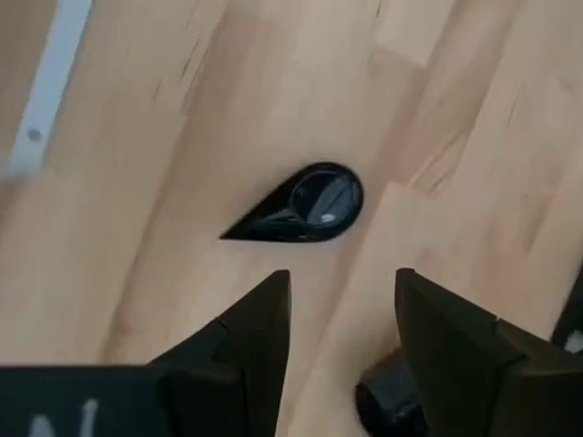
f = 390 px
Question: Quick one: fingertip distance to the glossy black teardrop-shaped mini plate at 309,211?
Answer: Approximately 5.6 inches.

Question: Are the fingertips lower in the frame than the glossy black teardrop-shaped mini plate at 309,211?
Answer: Yes.

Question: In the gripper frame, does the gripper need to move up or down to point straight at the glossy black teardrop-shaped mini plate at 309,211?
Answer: Down.

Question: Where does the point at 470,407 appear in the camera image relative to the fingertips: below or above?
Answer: Below.

